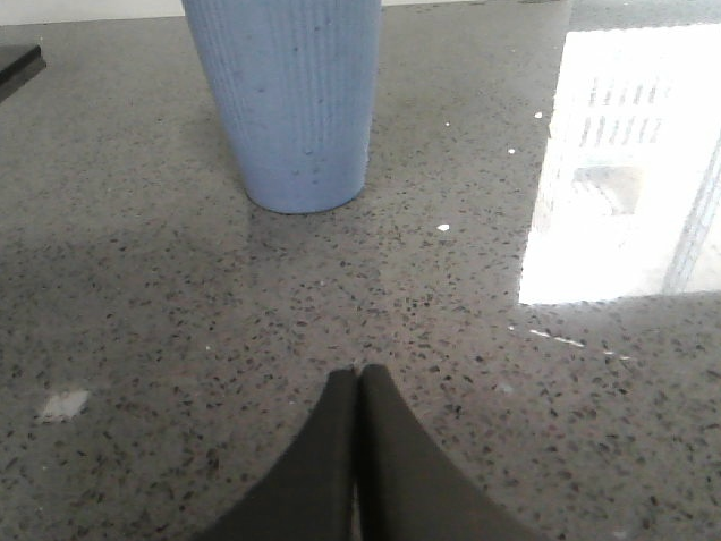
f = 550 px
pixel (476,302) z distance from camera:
0.196 m.
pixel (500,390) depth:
0.165 m.
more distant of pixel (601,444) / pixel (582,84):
Pixel (582,84).
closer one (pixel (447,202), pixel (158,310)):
Pixel (158,310).
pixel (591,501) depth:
0.138 m.
